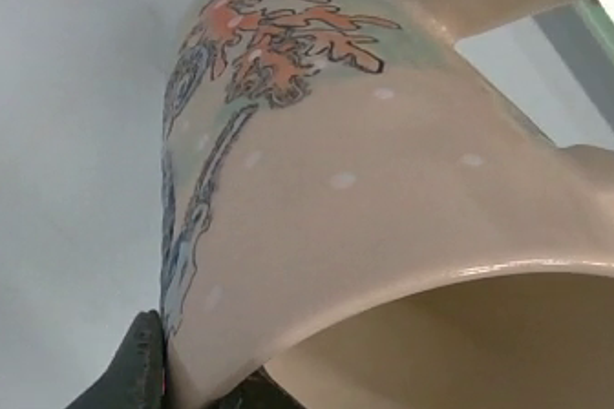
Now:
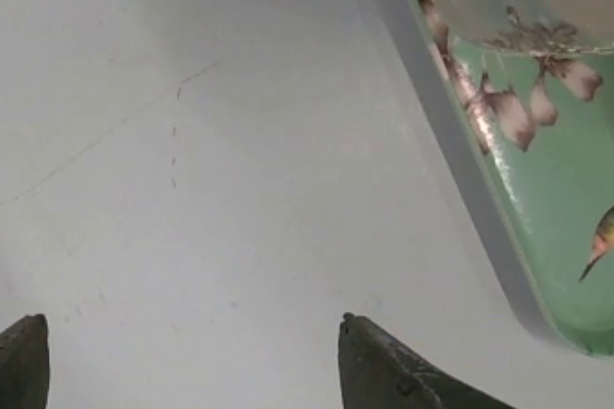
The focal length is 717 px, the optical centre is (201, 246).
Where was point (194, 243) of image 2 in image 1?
hidden
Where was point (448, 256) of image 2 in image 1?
hidden
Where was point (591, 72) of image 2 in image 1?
out of view
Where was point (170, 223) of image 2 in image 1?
hidden
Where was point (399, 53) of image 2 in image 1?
out of view
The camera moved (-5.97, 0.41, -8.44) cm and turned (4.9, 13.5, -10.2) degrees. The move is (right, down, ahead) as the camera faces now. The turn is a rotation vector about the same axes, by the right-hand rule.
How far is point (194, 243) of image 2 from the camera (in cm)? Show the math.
Match in image 1: hidden, so can't triangulate
Depth: about 37.8 cm
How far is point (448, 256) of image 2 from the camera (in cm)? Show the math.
Match in image 1: hidden, so can't triangulate
Depth: about 39.0 cm
